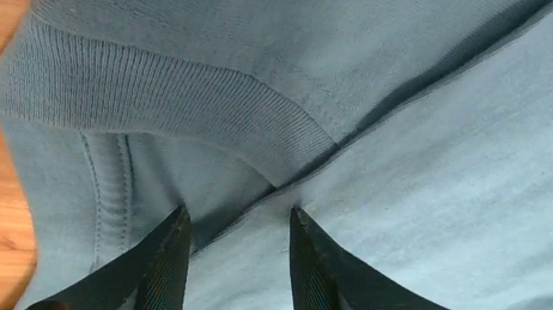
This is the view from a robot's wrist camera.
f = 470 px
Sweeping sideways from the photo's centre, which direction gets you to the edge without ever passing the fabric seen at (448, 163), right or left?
left
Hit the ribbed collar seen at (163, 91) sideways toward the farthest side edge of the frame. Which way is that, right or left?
right
